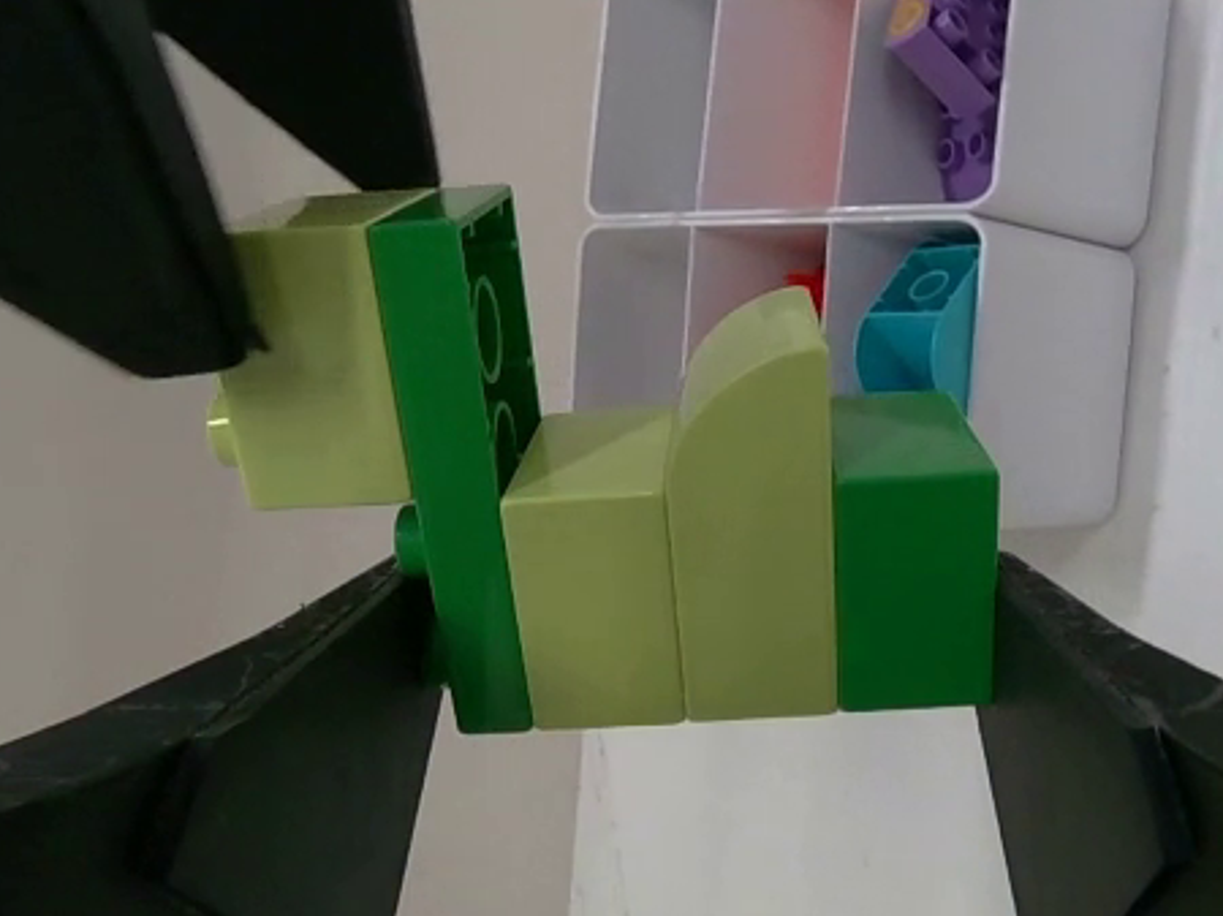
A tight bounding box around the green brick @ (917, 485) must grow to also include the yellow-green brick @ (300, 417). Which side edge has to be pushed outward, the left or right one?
left
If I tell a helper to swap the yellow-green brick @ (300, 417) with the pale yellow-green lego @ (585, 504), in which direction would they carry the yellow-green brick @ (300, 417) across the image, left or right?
right
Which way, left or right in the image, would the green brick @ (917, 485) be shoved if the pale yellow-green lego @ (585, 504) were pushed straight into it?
right
